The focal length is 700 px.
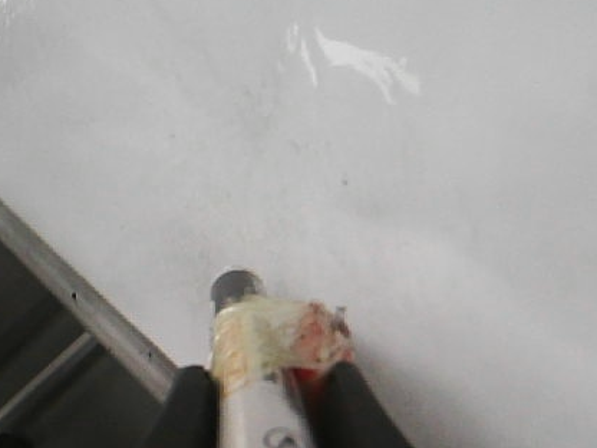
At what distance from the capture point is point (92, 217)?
37.0 cm

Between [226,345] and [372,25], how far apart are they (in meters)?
0.18

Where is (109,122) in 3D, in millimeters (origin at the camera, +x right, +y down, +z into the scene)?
(-97, -52, 357)

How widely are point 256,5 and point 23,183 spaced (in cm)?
20.1

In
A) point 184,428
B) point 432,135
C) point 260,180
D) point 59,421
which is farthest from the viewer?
point 59,421

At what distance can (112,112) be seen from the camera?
355 mm

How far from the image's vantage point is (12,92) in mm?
415

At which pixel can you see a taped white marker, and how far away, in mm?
[259, 437], 88 mm

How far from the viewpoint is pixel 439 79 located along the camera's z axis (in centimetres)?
24.8

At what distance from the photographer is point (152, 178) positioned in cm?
33.7

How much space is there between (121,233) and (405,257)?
0.16m

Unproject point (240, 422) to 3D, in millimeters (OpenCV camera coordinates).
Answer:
(-8, 26, 91)

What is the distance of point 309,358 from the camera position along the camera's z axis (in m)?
0.11

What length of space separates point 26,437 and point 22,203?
1.13 meters

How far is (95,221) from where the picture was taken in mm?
369

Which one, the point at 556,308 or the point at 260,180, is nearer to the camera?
the point at 556,308

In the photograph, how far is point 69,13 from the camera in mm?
373

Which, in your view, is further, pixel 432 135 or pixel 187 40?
pixel 187 40
